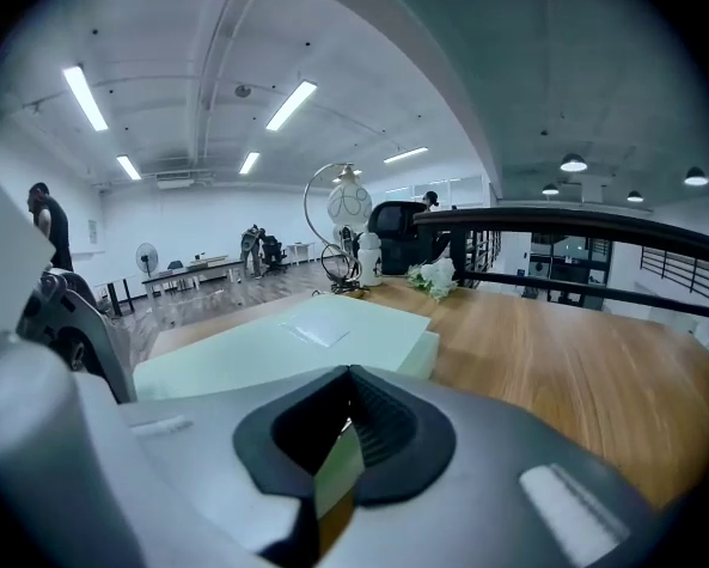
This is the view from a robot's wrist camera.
1. how far away is the surface at (272, 258) from the camera in this shot
Answer in a sentence.
It's roughly 4.85 m from the lens.
2. What's the as-the-crow-flies distance from the surface at (456, 221) to the folder at (291, 341)? Tell me briefly.
0.66 m
3. Work out how far the folder at (291, 341) is from the camera's viewpoint. Answer in a sentence.
I'd say 0.20 m.
4. Checking: how far is the surface at (261, 177) from my camera right now? Tell me briefly.
About 4.47 m from the camera.
5. Determine whether the surface at (306, 238) or the surface at (456, 221) is closer to the camera. Answer in a sentence.
The surface at (456, 221) is closer to the camera.
6. What distance separates the surface at (402, 171) from the camera? Tell me briefly.
Approximately 4.69 m.
7. Compute the depth of the surface at (356, 160) in camera coordinates. Tell me briefly.
Around 5.13 m.
